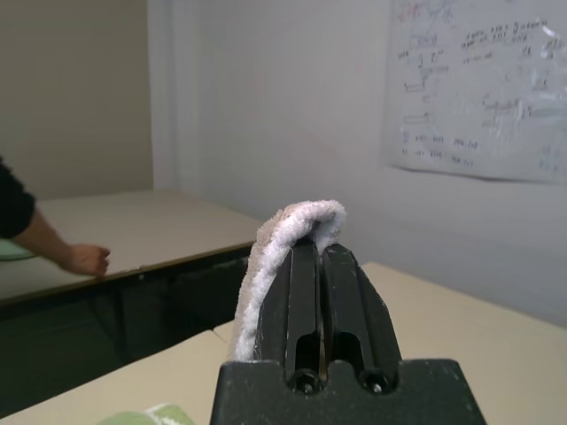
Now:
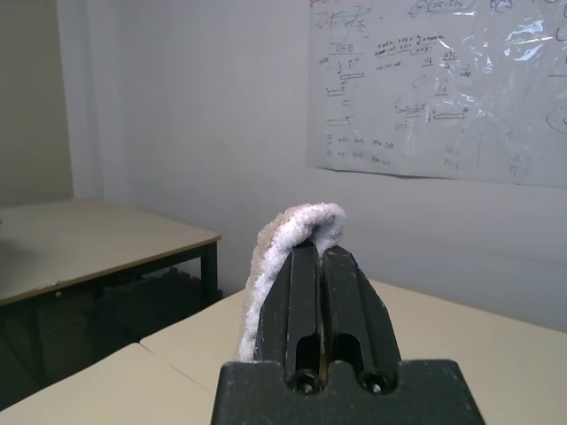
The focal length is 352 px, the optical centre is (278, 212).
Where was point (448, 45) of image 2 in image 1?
[553, 32]
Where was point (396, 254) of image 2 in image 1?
[475, 262]
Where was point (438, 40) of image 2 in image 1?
[541, 26]
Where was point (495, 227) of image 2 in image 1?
out of view
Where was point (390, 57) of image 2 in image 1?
[480, 49]
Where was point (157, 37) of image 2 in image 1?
[234, 36]
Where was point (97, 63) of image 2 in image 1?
[178, 62]
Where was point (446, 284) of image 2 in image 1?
[533, 299]
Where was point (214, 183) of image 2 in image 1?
[283, 179]
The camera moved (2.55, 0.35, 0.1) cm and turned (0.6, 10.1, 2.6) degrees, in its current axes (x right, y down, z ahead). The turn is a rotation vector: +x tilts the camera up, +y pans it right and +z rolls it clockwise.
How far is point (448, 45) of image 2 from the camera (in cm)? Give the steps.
Match in image 1: (553, 32)
Lens distortion: small
With the camera's turn undone = (553, 32) rotated by (-0.6, -10.1, -2.6) degrees = (456, 46)
Disparity in x = 456 − 448 = 8 px, too small to triangulate
Depth by eye ≈ 100.4 cm
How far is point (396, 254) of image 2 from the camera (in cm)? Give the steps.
Match in image 1: (475, 262)
Lens distortion: small
With the camera's turn undone = (475, 262) rotated by (-0.6, -10.1, -2.6) degrees = (402, 255)
Disparity in x = 402 − 396 = 6 px, too small to triangulate
Depth by eye ≈ 122.6 cm
